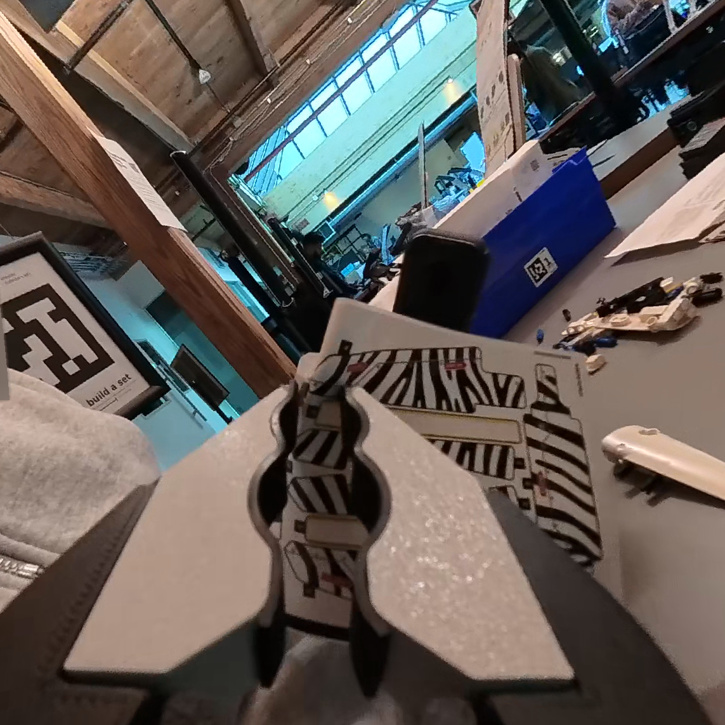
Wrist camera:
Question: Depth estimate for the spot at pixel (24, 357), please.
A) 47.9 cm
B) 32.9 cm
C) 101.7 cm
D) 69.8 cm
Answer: D

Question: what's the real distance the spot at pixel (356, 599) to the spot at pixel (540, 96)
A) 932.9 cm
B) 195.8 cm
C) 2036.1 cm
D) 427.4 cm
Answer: D

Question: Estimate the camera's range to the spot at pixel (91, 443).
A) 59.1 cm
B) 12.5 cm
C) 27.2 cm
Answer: C

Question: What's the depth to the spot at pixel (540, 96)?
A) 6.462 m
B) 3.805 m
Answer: B

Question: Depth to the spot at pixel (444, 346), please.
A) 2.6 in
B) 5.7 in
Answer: B

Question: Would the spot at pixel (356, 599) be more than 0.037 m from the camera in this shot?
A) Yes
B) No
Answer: A

